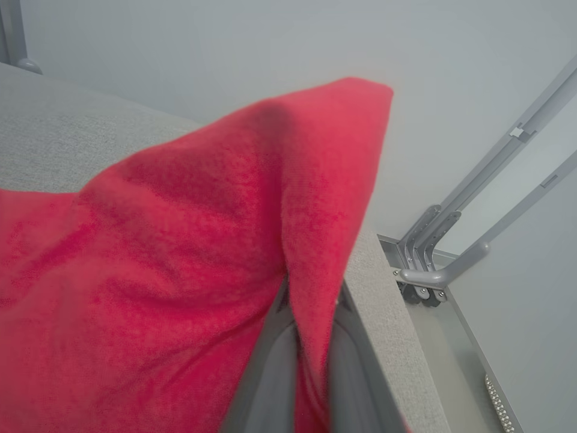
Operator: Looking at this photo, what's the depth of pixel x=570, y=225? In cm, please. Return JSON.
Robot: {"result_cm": 56.6}
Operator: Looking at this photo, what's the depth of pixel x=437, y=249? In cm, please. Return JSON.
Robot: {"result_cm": 94.8}
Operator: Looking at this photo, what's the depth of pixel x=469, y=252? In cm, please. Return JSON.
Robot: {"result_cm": 75.8}
